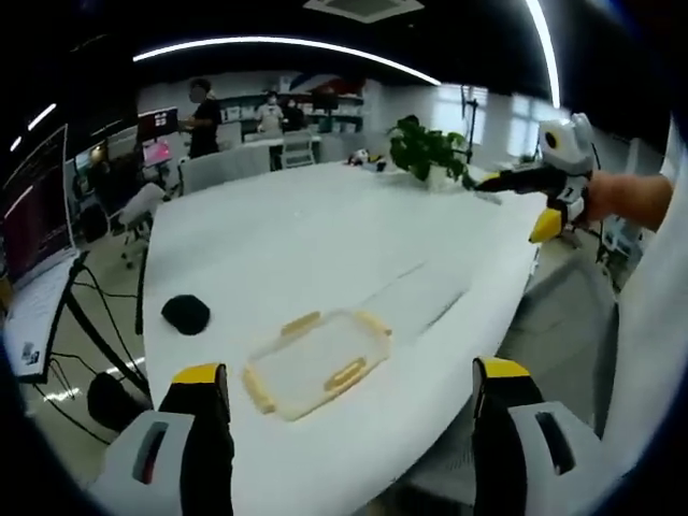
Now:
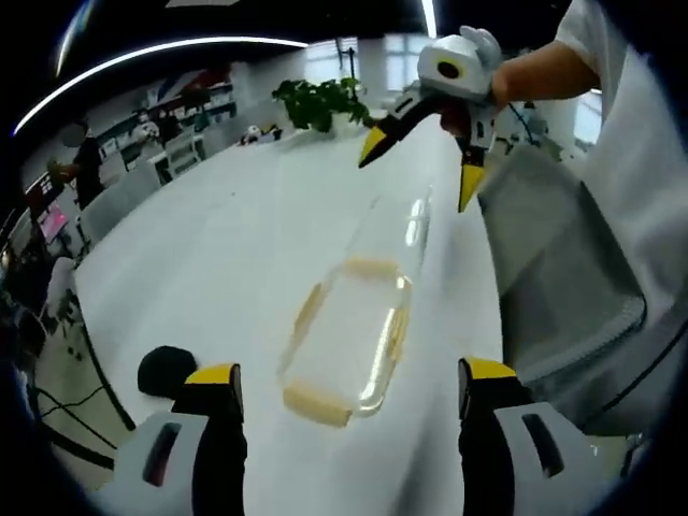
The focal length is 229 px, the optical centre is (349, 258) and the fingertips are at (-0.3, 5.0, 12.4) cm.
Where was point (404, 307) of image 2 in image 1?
[367, 364]
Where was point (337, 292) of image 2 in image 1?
[327, 329]
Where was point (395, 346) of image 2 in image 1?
[337, 386]
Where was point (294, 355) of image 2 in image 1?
[267, 354]
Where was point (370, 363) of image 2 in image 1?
[309, 389]
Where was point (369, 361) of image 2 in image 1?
[308, 387]
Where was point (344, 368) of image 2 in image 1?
[292, 380]
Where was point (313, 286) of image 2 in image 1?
[311, 311]
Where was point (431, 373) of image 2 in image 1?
[362, 417]
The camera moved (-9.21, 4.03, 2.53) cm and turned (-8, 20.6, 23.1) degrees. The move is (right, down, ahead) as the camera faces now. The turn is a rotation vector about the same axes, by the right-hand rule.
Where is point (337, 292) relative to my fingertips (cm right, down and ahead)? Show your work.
Same point in image 1: (327, 329)
Lens distortion: small
With the camera's turn undone = (327, 329) rotated by (8, -20.6, -23.1) degrees = (268, 320)
Shift in x = 268 - 337 = -69 px
Pixels from centre = 268 - 349 = -81 px
Depth = (focal length · move right - pixels from centre · move ahead) / shift = (229 · (-9.21) - (-81) · 2.53) / (-69) = (-2109.09 - (-204.93)) / (-69) = -1904.16 / (-69) = 27.6 cm
Right of the camera ≈ -1.6 cm
Down from the camera ≈ 4.1 cm
From the fingertips = (right, down, depth) - fingertips = (-1.6, 4.1, 27.6) - (-0.3, 5.0, 12.4) = (-1.3, -0.9, 15.2) cm
Between the fingers? no
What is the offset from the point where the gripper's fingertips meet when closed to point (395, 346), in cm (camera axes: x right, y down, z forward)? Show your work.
Same point in image 1: (337, 386)
Lens distortion: significant, but it mostly cancels in the depth
With the camera's turn undone = (337, 386) rotated by (8, -20.6, -23.1) degrees = (301, 363)
Shift in x = 301 - 395 = -94 px
Pixels from centre = 301 - 349 = -48 px
Depth = (focal length · move right - pixels from centre · move ahead) / shift = (229 · (-9.21) - (-48) · 2.53) / (-94) = (-2109.09 - (-121.44)) / (-94) = -1987.65 / (-94) = 21.1 cm
Right of the camera ≈ 4.5 cm
Down from the camera ≈ 8.7 cm
From the fingertips = (right, down, depth) - fingertips = (4.5, 8.7, 21.1) - (-0.3, 5.0, 12.4) = (4.8, 3.7, 8.7) cm
Between the fingers? no
